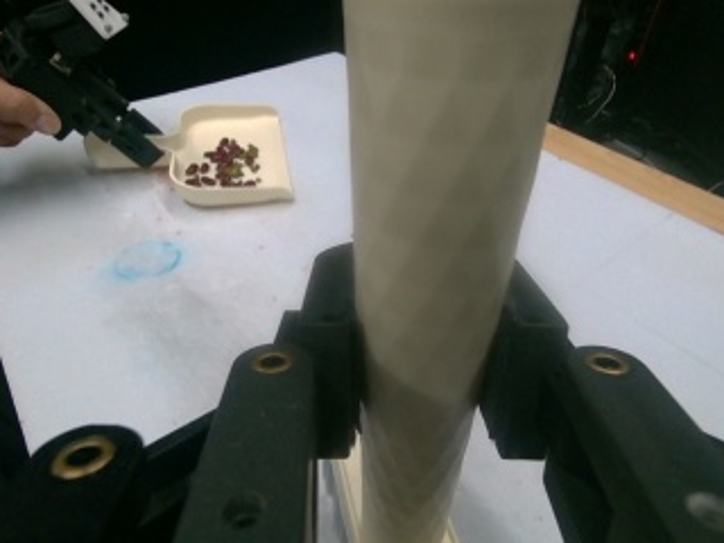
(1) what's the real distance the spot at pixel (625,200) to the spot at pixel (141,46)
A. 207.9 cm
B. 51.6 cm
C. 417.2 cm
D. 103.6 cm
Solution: D. 103.6 cm
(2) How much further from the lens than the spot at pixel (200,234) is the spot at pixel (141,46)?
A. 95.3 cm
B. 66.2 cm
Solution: B. 66.2 cm
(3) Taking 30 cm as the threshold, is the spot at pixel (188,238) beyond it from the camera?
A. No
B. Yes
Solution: B. Yes
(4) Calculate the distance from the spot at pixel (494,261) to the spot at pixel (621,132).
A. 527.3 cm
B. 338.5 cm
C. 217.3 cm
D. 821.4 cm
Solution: C. 217.3 cm
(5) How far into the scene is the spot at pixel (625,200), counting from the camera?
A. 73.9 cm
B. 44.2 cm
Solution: B. 44.2 cm
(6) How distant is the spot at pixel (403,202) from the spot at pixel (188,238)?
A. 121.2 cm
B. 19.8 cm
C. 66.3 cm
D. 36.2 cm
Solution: D. 36.2 cm
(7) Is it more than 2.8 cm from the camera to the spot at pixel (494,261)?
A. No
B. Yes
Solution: B. Yes
